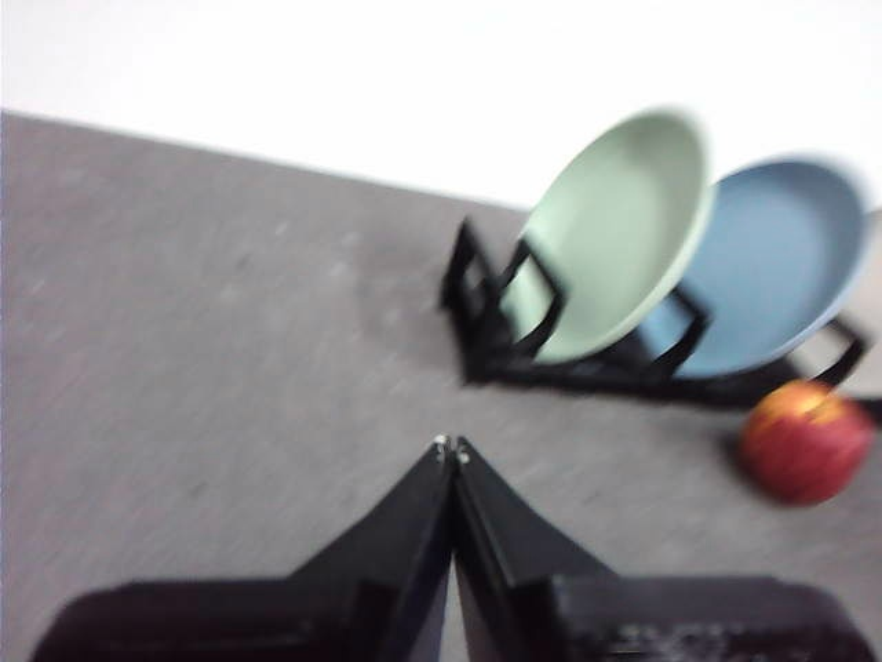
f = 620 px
I need to know whether the green plate seen at x=616, y=226 is less than 9 inches from the hand's fingertips. No
Say how far the tool tip is from the blue plate seen at x=773, y=269. Answer in a sentence. The gap between the jaw tips and the blue plate seen at x=773, y=269 is about 17.2 inches.
Distance between end-effector fingertips and the apple? Answer in a sentence. The gap between the jaw tips and the apple is about 13.5 inches.
